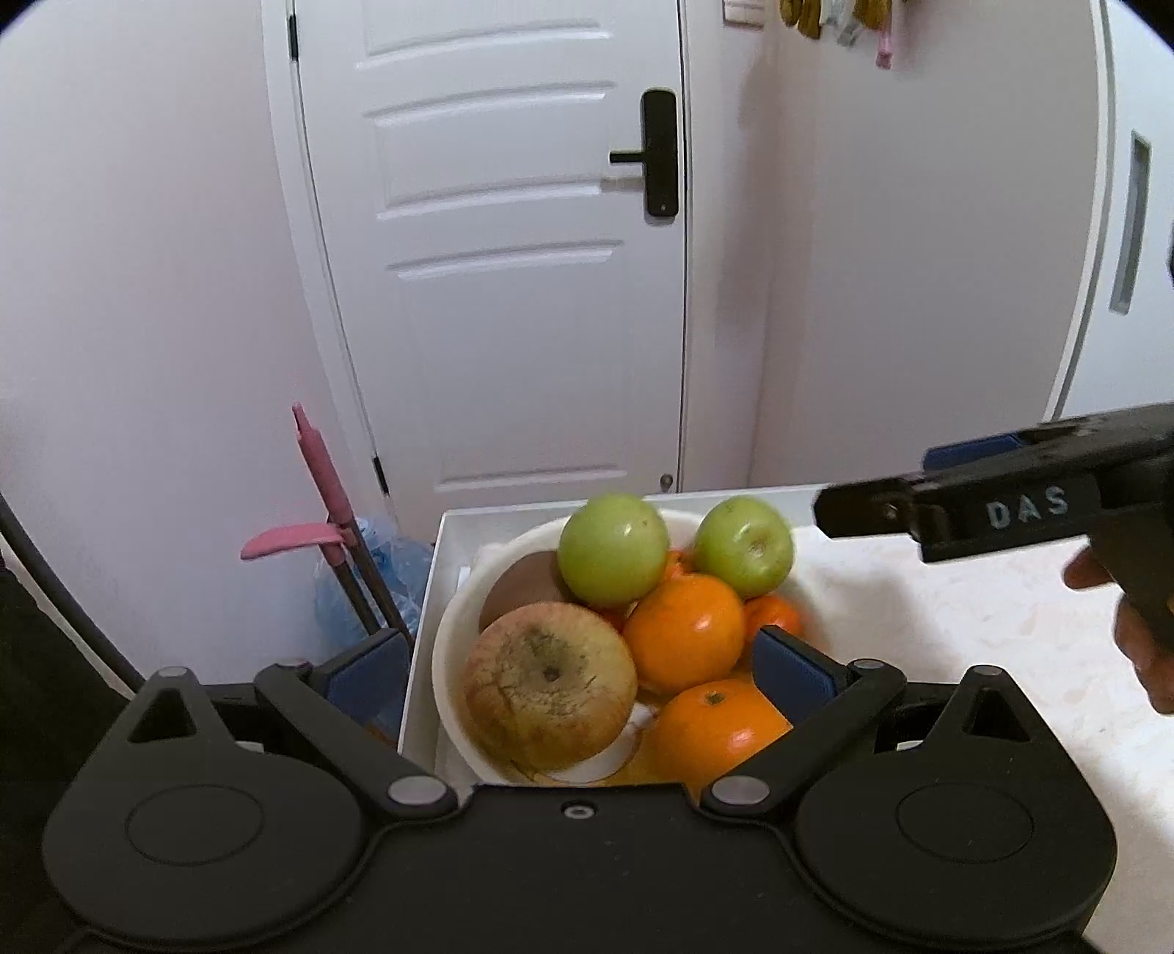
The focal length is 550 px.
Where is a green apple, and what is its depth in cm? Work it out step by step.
Location: (743, 544)
Edges: (703, 519), (789, 572)
Span in pixels = √((789 − 703)² + (572 − 519)²) = 101 px
Real span ≈ 5.2 cm
Distance = focal length × real span ÷ span in pixels = 550 × 5.2 ÷ 101 = 28.3 cm
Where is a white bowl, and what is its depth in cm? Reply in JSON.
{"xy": [507, 555], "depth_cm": 30.9}
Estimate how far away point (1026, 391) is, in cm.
41.8
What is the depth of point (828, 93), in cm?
64.0
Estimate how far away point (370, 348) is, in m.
1.128
